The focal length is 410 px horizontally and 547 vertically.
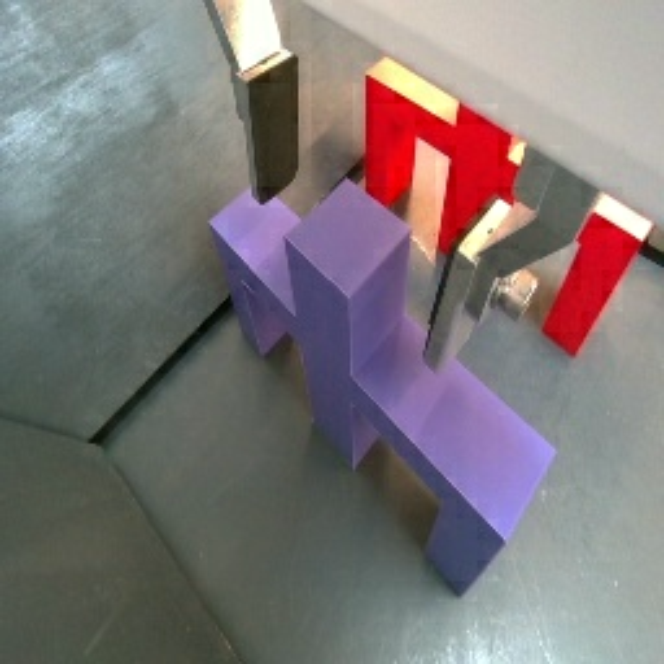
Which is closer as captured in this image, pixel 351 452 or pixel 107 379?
pixel 351 452

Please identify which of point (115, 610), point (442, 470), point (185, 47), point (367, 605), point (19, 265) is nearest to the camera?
point (442, 470)

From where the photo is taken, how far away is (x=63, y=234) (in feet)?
0.679

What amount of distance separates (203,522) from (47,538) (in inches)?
2.50

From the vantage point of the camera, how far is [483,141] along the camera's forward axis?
200 mm

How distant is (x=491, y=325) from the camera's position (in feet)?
0.766

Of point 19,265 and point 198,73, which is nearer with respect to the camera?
point 19,265

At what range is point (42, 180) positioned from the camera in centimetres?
20.3

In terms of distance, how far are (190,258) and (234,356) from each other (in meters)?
0.050

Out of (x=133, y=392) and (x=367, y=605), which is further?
(x=133, y=392)

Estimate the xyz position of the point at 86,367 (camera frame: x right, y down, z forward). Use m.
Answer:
(-0.124, 0.013, 0.211)

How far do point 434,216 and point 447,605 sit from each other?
181mm

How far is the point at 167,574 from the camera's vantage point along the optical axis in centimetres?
17.3

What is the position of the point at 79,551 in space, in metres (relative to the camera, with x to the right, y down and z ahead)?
(-0.098, 0.065, 0.160)

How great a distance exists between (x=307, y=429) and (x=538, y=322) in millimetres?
140

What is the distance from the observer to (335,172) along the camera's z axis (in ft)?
0.933

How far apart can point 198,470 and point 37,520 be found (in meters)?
0.069

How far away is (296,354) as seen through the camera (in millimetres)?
235

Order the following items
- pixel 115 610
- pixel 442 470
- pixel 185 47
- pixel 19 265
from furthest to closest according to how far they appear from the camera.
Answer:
pixel 185 47 > pixel 19 265 > pixel 115 610 > pixel 442 470

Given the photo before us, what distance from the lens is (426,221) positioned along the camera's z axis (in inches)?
10.80

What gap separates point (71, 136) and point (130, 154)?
2.8 centimetres

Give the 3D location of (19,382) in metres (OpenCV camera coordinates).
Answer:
(-0.150, 0.018, 0.197)

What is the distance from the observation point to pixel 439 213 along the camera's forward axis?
277mm
